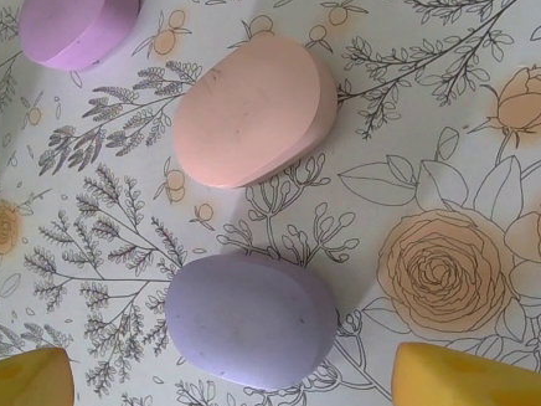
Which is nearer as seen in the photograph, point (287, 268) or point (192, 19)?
point (287, 268)

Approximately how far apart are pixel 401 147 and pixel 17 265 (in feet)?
0.667

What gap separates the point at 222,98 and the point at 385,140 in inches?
2.20

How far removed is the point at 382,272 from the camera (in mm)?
165

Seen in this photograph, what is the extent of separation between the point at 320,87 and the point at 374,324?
0.080 meters

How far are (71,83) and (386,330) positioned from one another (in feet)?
0.597

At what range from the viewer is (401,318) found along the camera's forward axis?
0.162 metres

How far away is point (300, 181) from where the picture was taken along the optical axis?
0.177m

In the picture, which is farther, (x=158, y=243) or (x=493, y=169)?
(x=158, y=243)

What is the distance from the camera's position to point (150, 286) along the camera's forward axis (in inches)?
8.17

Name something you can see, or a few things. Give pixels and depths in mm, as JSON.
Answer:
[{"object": "lavender case", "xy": [250, 319], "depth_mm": 155}]

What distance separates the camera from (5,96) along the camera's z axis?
0.253 meters

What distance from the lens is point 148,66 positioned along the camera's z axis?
20.9 cm

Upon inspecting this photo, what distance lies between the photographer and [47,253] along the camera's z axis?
0.778 feet

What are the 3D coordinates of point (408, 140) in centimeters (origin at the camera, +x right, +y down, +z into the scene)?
(4.5, -2.0, 16.1)

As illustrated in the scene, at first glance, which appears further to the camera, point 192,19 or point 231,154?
point 192,19

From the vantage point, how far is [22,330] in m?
0.245

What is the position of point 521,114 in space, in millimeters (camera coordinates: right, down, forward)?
(73, -26, 147)
